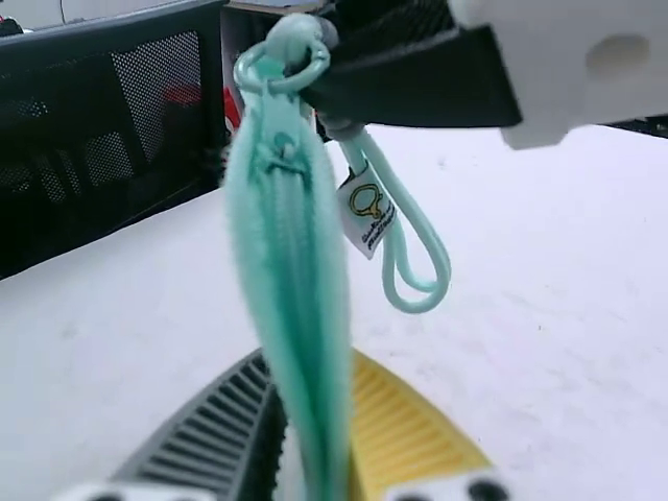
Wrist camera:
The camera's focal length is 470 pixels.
Distance of the surface at (x=315, y=347) from the lens, in metres?
0.106 meters
Using depth, how far is the surface at (x=440, y=72) from the surface at (x=315, y=347), in metres?
0.067 meters
For my depth test, please say which of the surface at (x=440, y=72) and the surface at (x=20, y=334) is the farther object.
the surface at (x=20, y=334)
Let me check the distance from the surface at (x=126, y=260) to the surface at (x=523, y=95). Measure in metres.
0.407 meters
Estimate the camera's range to the surface at (x=646, y=420). Measure in metres.
0.272 meters
